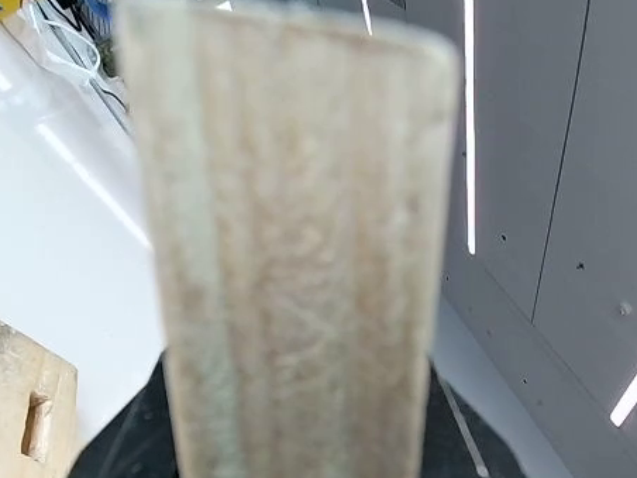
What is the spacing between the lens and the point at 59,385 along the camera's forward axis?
0.22 metres

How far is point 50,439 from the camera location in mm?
195

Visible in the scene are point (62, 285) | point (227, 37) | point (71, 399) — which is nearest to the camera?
point (227, 37)

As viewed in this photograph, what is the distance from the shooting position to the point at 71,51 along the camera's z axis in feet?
2.04

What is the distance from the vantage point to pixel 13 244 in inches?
11.24

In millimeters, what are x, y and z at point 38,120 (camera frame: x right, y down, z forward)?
(-273, -114, 422)

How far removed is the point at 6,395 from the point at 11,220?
0.521 feet

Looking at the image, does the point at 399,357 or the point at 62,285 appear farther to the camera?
the point at 62,285

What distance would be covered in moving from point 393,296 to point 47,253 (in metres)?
0.34

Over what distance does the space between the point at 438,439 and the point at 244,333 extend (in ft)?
0.12

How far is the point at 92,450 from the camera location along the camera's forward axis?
0.187ft

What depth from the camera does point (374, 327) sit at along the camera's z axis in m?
0.05

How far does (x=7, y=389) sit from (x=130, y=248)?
30.4 centimetres

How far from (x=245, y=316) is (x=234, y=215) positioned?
12 mm

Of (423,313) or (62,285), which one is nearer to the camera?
(423,313)

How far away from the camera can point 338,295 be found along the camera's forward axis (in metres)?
0.05

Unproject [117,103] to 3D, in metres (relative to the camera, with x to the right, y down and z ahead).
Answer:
(-0.334, -0.222, 0.730)

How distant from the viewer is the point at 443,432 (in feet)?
0.21

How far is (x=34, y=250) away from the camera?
305mm

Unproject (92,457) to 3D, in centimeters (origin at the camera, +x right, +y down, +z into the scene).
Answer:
(-3.3, 3.1, 5.6)

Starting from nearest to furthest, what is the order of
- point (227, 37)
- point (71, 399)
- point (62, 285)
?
point (227, 37) → point (71, 399) → point (62, 285)

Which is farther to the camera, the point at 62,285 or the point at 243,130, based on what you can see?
the point at 62,285
